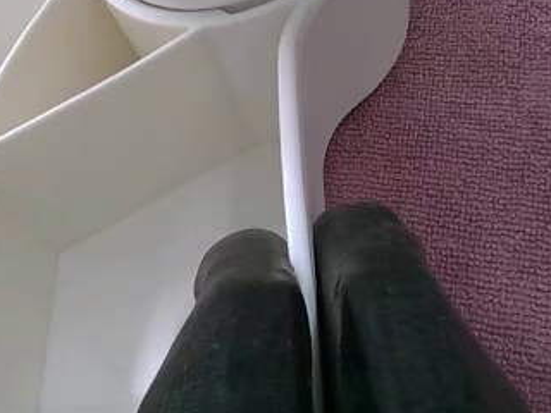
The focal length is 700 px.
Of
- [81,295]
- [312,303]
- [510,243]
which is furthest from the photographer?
[81,295]

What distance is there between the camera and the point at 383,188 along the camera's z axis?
0.397 feet

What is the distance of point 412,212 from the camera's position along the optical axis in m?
0.118

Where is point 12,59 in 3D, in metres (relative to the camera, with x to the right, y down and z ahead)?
(-0.051, -0.029, 0.134)

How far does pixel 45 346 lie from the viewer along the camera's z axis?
0.139m

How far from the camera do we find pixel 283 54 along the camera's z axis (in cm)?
10.9

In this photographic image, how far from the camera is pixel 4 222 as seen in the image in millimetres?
136

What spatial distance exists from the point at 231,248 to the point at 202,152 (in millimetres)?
49

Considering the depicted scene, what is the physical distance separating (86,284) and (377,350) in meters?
0.093

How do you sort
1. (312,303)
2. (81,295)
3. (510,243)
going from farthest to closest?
1. (81,295)
2. (510,243)
3. (312,303)

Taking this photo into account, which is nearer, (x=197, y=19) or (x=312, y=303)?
(x=312, y=303)

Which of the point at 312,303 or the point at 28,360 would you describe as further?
the point at 28,360

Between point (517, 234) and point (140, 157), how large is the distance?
2.73 inches

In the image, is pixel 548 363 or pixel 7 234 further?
pixel 7 234

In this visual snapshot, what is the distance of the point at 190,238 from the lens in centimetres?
13.7

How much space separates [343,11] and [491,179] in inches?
1.46

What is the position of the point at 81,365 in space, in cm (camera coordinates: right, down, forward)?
(-3.7, 3.0, 13.2)

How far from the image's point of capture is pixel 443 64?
128 mm

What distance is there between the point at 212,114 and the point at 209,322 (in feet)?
0.223

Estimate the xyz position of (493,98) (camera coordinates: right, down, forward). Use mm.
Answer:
(38, -19, 123)

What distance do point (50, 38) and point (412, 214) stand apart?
7.7 cm

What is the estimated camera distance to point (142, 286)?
0.136 m

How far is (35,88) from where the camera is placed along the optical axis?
137 millimetres
